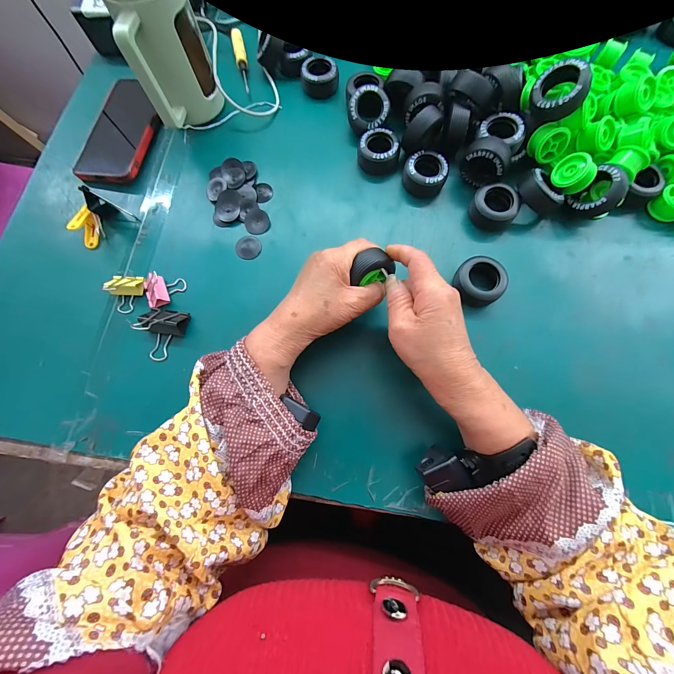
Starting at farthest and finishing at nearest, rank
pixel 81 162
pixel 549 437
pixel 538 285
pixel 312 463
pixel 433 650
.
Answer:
pixel 81 162
pixel 538 285
pixel 312 463
pixel 549 437
pixel 433 650

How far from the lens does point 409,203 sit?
344 mm

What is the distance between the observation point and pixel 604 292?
305mm

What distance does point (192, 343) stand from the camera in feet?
1.02

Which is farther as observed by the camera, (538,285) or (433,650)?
(538,285)

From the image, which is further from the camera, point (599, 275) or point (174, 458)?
point (599, 275)

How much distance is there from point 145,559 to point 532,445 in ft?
0.86

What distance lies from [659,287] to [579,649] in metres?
0.33

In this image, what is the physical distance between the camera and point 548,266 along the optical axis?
0.31 m

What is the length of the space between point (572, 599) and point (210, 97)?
577 mm

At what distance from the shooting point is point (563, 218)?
1.091 feet

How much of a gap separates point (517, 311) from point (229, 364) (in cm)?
28.3

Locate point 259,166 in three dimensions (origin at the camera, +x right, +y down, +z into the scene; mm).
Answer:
(-95, -209, 361)

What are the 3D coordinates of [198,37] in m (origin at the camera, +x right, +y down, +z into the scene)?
(-0.157, -0.339, 0.332)

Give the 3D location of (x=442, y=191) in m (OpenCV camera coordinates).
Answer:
(0.125, -0.173, 0.349)

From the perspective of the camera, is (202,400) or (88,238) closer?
(202,400)

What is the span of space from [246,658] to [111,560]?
97 mm

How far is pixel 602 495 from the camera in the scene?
0.19 meters

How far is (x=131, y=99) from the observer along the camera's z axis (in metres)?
0.39

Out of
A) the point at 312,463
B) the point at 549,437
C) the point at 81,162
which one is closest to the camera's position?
the point at 549,437

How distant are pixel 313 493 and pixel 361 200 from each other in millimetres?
314

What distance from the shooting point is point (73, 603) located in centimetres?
15.2

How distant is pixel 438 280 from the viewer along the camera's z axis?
219mm
